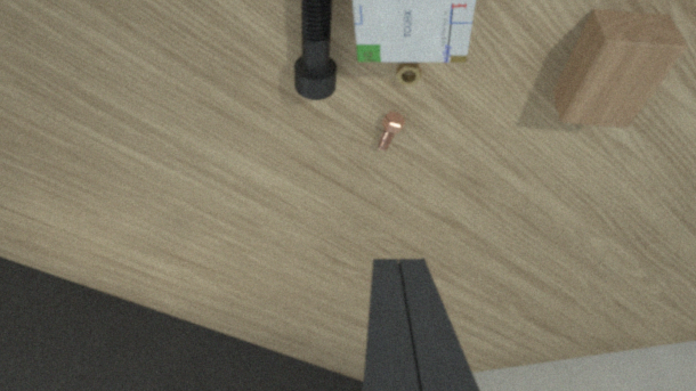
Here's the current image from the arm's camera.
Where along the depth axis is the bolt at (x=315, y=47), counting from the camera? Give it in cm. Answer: Roughly 27.7 centimeters.
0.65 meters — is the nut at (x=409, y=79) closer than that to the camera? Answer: yes
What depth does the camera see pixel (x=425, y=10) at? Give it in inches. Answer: Close to 8.7 inches.
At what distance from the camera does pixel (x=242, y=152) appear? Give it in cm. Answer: Around 41.2 centimeters.
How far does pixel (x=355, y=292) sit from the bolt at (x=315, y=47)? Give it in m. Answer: 0.440 meters
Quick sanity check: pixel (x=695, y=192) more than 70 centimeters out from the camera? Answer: no
